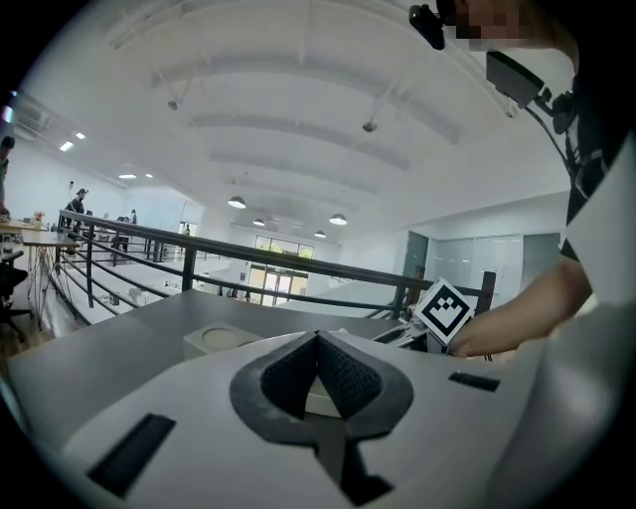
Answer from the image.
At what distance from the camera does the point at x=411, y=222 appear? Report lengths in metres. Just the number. 3.196
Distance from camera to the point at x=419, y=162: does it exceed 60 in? Yep.
